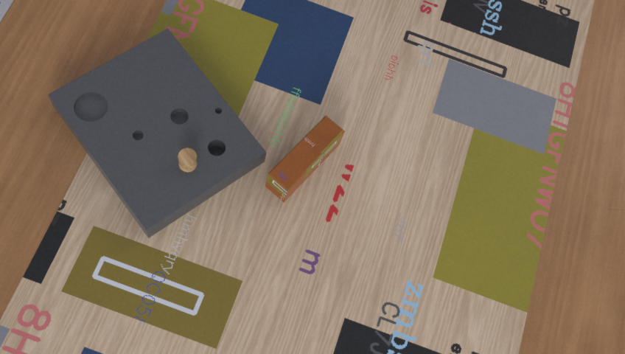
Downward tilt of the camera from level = 67 degrees
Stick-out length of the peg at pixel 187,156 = 0.4 inches
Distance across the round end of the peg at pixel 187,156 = 0.4 inches
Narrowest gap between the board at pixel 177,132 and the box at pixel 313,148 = 0.5 inches
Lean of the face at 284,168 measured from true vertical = 90 degrees
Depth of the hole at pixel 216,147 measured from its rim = 0.4 inches
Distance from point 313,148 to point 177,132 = 3.3 inches
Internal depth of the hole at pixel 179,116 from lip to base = 0.2 inches
